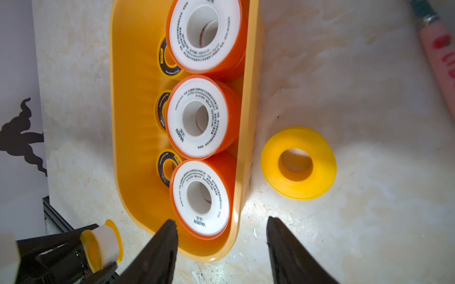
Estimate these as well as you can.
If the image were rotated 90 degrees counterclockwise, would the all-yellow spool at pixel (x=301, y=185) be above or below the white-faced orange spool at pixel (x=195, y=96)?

above

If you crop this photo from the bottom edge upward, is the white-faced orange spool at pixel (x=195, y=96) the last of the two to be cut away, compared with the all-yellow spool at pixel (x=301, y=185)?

yes

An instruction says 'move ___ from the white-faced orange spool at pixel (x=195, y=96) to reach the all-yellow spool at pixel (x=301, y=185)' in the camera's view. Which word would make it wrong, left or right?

left

